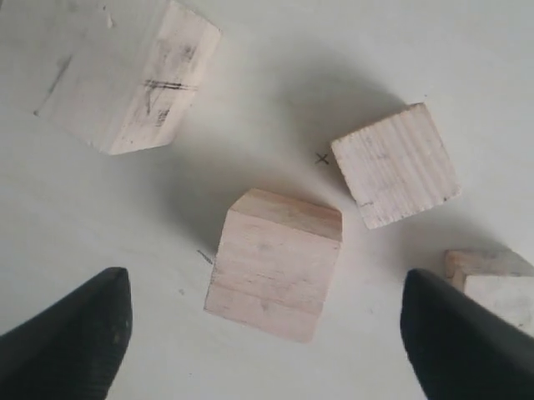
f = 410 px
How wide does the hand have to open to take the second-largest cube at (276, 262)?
about 60 mm
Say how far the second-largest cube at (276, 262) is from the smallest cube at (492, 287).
about 113 mm
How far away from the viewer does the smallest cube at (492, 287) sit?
about 216 mm
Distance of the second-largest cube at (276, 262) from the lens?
about 210 mm
